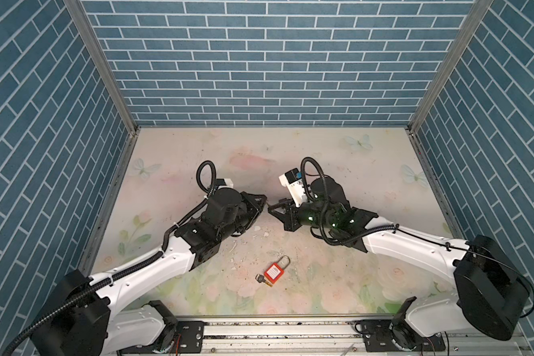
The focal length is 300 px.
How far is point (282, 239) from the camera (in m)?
0.926
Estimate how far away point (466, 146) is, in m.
0.959
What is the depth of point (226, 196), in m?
0.630
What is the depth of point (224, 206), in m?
0.606
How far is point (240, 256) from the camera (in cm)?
89.3
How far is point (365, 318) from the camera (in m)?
0.778
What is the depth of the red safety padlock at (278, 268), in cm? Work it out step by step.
Real size ≈ 9.4 cm
Edge pixels: (267, 280), (289, 257)
Size in the image = √((289 − 267)² + (280 − 257)²) = 32 px
Depth = focal length × real size ÷ size in the image = 300 × 9.4 ÷ 32 = 88.1 cm
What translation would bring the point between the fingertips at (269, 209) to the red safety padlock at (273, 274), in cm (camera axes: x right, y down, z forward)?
1.2, 18.9, 2.9
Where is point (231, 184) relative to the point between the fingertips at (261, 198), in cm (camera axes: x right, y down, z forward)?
-8.2, -4.1, -3.4
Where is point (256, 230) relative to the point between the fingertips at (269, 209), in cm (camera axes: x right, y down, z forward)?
-3.8, 9.2, 13.2
